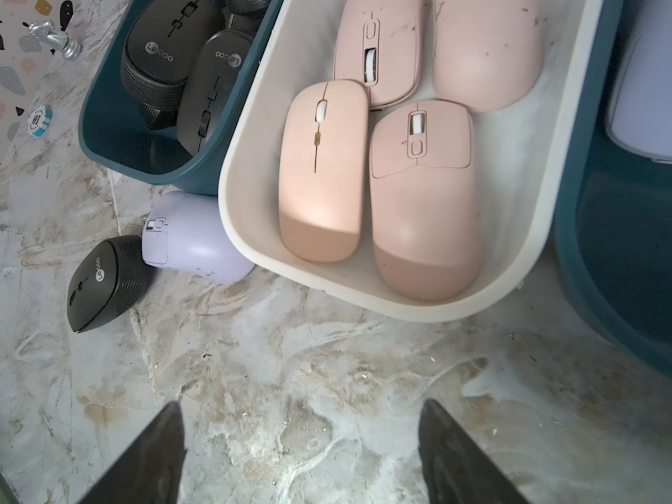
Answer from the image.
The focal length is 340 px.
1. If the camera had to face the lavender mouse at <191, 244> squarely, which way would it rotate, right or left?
left
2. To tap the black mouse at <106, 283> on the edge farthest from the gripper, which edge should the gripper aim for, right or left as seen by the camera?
left
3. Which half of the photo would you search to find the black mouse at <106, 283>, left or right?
left
